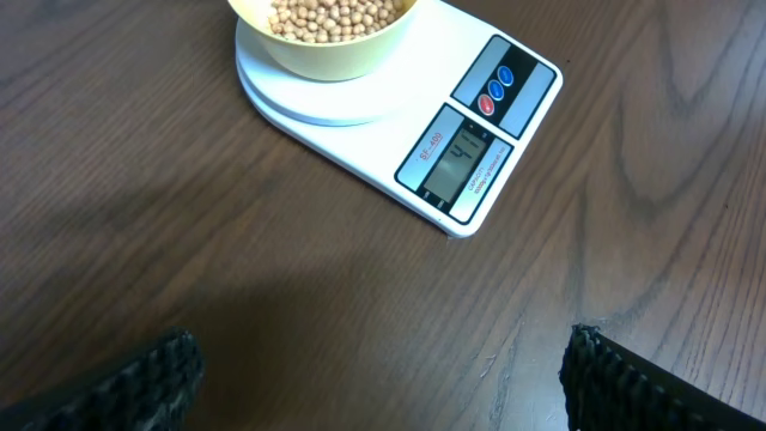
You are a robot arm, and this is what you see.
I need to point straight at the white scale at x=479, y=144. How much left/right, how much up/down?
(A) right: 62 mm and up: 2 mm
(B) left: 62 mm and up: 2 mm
A
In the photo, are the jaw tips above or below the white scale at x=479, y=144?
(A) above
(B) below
B
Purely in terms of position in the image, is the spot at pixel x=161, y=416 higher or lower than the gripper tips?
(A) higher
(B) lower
B
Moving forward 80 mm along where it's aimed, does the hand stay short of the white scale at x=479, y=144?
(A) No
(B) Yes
B
